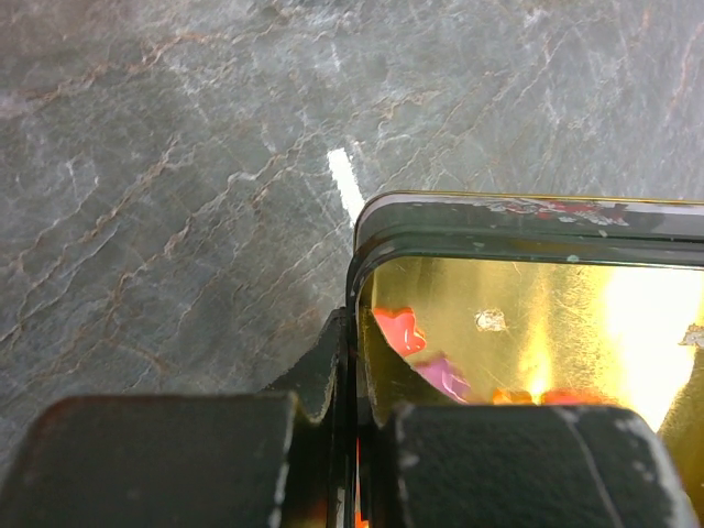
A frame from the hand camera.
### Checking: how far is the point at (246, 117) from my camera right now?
Approximately 17.4 cm

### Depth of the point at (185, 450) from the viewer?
Approximately 3.2 cm

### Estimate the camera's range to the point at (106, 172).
Approximately 14.5 cm

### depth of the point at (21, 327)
Approximately 13.2 cm

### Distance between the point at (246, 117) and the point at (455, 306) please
Approximately 11.4 cm

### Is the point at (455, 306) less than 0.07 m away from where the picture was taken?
No

